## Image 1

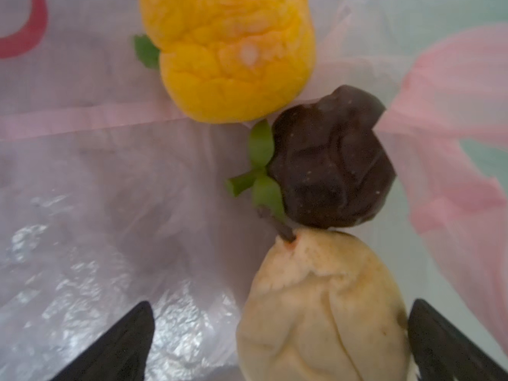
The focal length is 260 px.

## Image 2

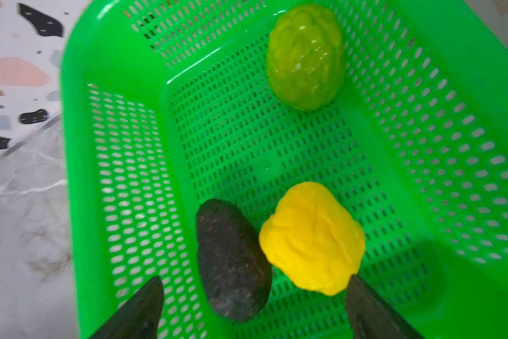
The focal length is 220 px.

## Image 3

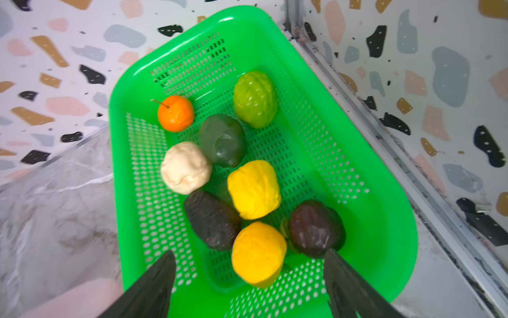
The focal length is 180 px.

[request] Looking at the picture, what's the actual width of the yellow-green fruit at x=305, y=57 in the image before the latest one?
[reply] 60 millimetres.
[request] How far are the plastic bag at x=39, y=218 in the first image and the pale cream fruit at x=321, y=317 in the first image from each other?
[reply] 121 millimetres.
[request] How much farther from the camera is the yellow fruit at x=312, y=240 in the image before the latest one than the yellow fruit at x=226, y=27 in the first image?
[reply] 50 millimetres.
